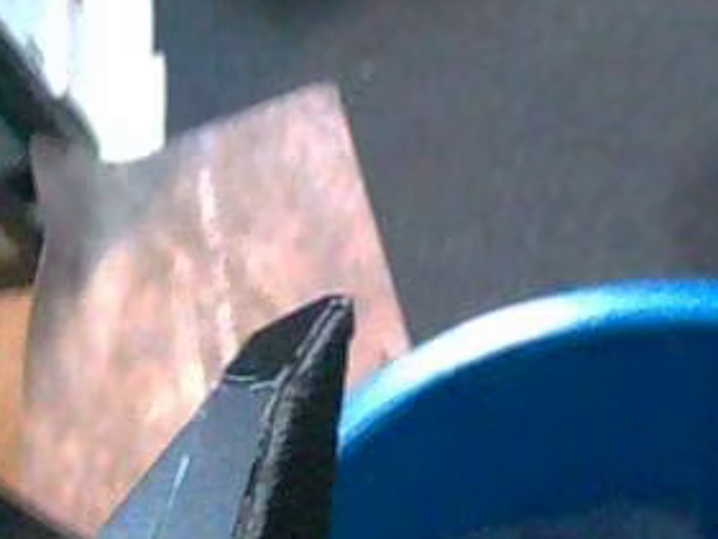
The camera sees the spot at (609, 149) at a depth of 103.0 cm.
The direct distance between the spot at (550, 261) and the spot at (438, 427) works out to 64.1 cm.
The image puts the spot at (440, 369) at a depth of 34.7 cm.
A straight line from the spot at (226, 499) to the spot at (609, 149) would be 99.4 cm long.
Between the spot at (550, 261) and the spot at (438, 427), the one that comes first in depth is the spot at (438, 427).
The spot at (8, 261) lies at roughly 112.9 cm from the camera.
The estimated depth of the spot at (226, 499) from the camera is 8.1 cm.
